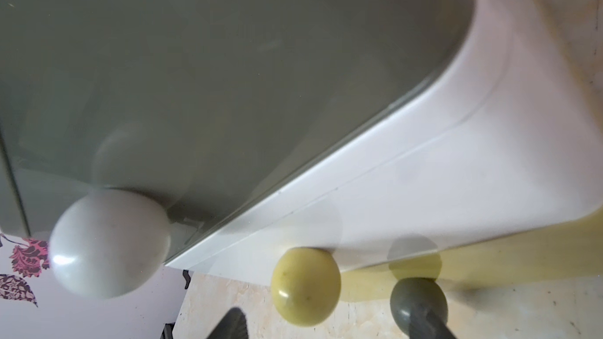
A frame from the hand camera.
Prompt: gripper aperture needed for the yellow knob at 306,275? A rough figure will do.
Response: 27 mm

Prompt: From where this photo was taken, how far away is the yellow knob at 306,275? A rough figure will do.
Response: 114 mm

